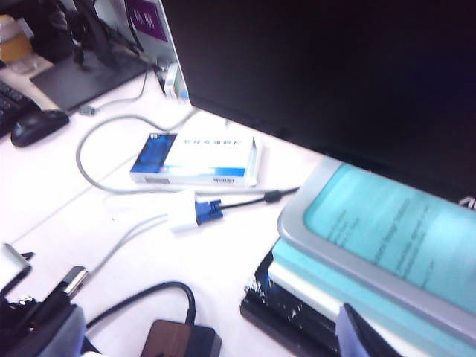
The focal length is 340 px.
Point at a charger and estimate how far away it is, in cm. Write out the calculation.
Location: (171, 338)
Edges: (147, 338), (219, 338)
Size in the image = 219 - 147 = 72 px
True size ≈ 7.5 cm
Distance from the camera = focal length × true size / size in the image = 340 × 7.5 / 72 = 35.4 cm
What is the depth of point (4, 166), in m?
0.638
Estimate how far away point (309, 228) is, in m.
0.336
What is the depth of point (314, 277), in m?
0.312
